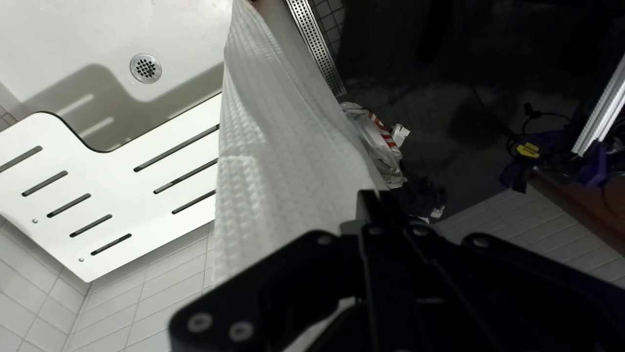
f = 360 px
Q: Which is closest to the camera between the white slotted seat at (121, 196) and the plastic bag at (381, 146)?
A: It looks like the white slotted seat is nearer.
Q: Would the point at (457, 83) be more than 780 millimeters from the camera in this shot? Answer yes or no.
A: yes
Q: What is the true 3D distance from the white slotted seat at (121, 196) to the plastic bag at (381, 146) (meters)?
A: It comes to 0.979 meters.
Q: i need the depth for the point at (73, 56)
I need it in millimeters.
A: About 1336 millimeters from the camera.
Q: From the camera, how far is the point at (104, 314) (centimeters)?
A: It's roughly 114.6 centimeters from the lens.
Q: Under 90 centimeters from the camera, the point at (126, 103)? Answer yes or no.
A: no
